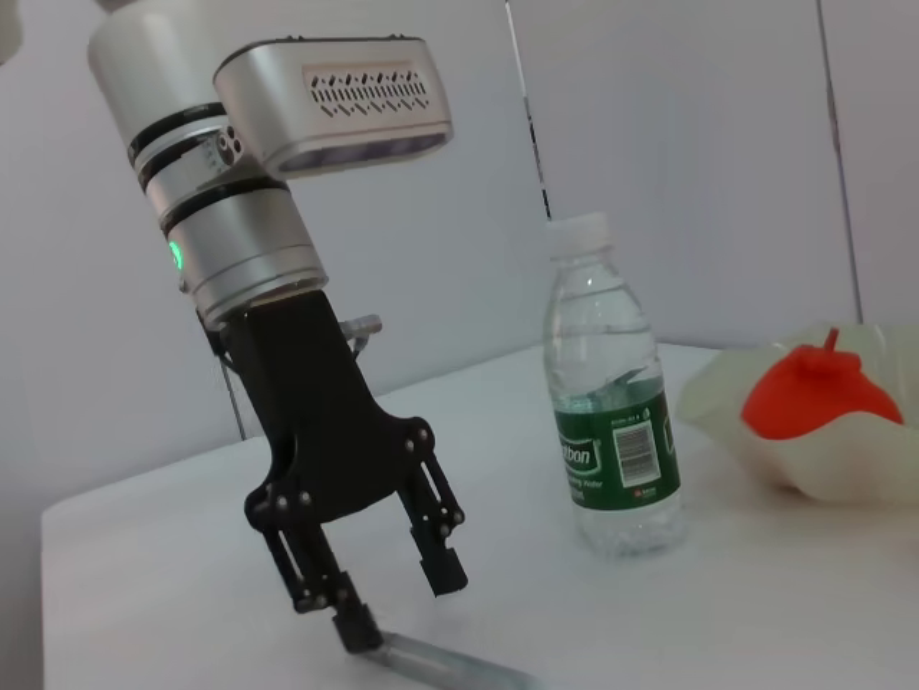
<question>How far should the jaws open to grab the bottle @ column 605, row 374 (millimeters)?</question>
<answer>57</answer>
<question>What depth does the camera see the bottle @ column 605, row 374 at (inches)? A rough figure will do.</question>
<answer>17</answer>
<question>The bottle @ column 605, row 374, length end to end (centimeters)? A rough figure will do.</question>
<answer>17</answer>
